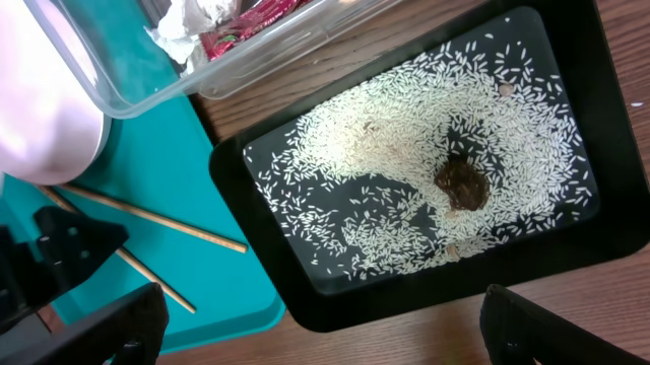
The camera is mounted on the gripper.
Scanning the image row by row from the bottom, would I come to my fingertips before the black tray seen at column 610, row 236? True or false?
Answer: True.
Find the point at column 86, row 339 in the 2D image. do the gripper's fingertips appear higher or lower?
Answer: Higher.
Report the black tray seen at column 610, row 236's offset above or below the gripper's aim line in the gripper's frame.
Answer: Down 6.6 centimetres.
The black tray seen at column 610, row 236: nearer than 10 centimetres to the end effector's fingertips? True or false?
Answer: False.
